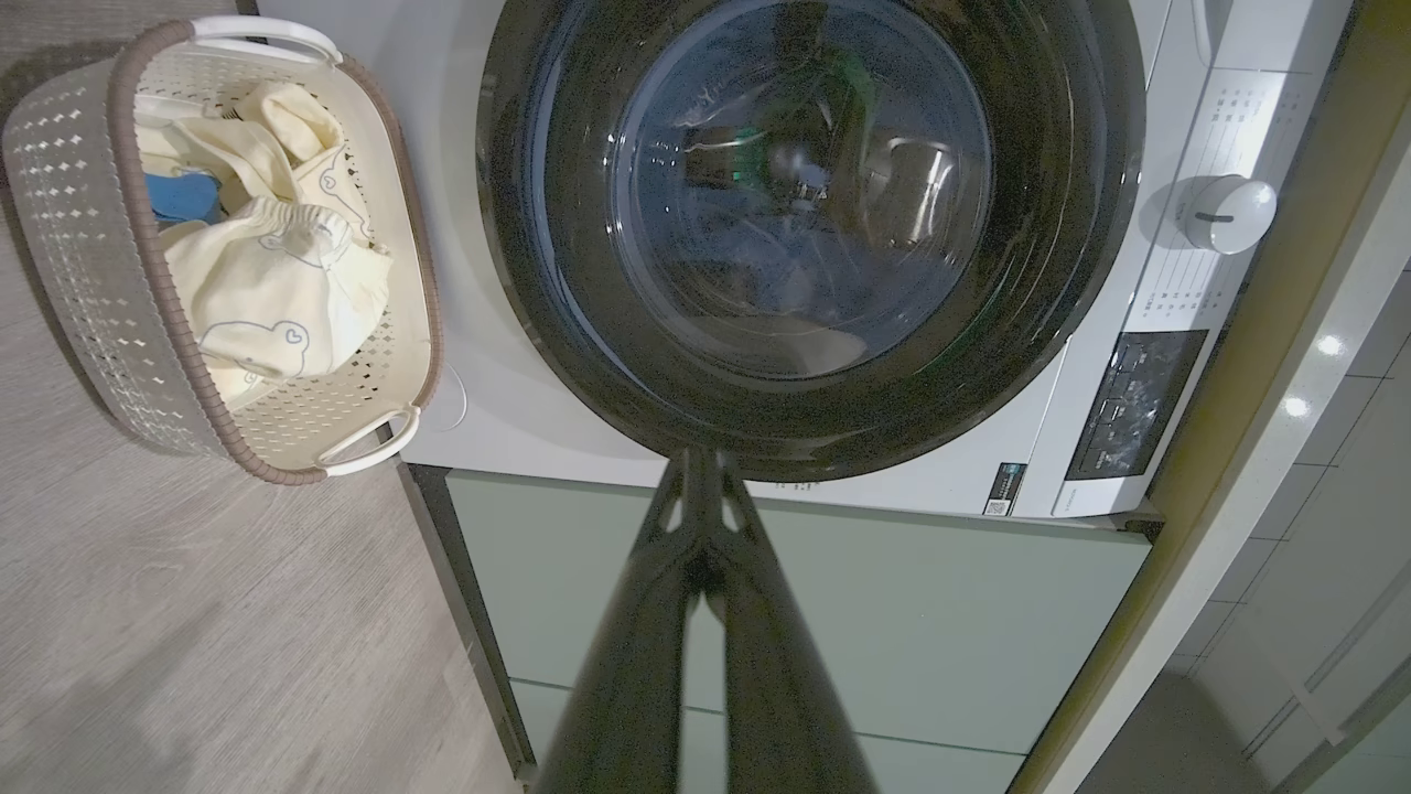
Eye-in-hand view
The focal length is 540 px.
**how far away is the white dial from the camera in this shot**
The depth at the white dial is 14.4 in.

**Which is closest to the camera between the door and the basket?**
Between the door and the basket, the one more in the foreground is the basket.

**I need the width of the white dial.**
Edge to edge, the white dial spans 2.5 in.

